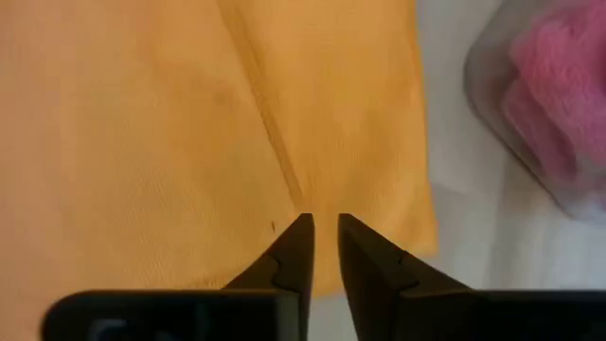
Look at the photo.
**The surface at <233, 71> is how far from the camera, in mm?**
Estimated at 132 millimetres.

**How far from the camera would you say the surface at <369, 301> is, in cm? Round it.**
Roughly 8 centimetres.

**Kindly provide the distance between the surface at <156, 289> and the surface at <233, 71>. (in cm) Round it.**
About 10 centimetres.

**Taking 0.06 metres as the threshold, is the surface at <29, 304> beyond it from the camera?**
Yes

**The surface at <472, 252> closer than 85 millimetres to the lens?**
No

